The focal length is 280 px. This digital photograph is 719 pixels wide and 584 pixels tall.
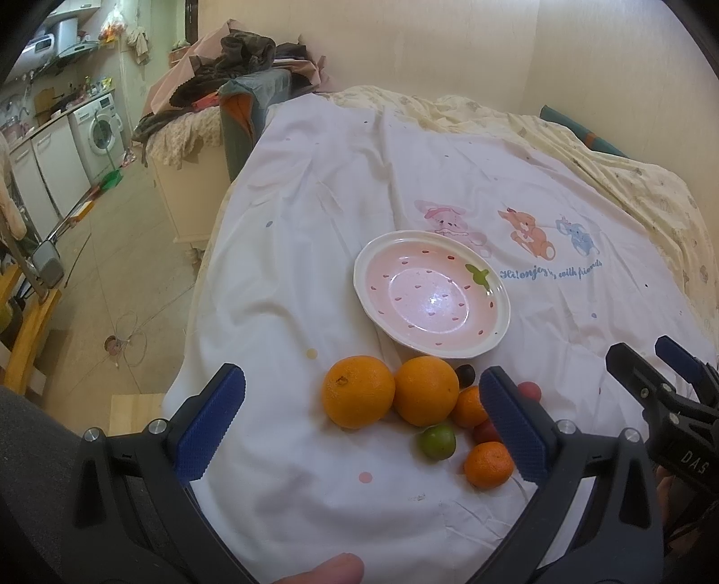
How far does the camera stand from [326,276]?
32.0 cm

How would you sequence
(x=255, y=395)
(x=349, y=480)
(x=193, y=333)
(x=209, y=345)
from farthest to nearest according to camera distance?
(x=193, y=333) → (x=209, y=345) → (x=255, y=395) → (x=349, y=480)

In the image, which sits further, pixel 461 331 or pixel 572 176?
pixel 572 176

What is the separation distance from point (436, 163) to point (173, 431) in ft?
2.167

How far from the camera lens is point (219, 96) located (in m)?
0.351

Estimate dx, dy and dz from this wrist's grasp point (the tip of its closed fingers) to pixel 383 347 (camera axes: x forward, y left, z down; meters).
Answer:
(0.143, -0.022, 0.024)

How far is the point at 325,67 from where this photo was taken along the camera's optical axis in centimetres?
111.7

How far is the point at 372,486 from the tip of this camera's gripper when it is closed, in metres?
0.125

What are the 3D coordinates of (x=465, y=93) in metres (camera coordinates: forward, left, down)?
(1.341, -0.658, -1.237)

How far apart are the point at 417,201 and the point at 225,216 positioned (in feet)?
1.074

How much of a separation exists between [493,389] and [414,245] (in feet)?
1.007

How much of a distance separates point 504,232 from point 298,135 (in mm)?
453

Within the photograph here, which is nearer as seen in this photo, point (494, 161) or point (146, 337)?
point (494, 161)

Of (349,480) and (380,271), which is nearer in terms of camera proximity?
(349,480)

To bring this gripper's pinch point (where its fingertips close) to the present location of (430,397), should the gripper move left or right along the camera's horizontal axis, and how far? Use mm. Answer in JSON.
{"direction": "right", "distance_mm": 58}

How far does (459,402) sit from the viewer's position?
0.226 m

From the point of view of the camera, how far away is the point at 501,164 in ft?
2.142

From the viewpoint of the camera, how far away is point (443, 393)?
0.215 meters

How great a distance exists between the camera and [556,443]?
5.4cm

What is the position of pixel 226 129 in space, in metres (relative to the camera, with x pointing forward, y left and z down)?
(0.424, 0.260, -0.308)

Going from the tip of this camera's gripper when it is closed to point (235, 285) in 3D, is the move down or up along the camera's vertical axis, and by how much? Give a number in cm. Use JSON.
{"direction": "up", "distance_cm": 3.8}

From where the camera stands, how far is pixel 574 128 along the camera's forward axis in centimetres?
93.9

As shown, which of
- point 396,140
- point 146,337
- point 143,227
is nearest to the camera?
point 396,140

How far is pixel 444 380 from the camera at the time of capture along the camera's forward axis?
0.730 feet

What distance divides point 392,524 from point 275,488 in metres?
0.091

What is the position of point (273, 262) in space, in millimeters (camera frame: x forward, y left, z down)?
(300, 99, -29)

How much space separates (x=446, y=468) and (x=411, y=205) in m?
0.403
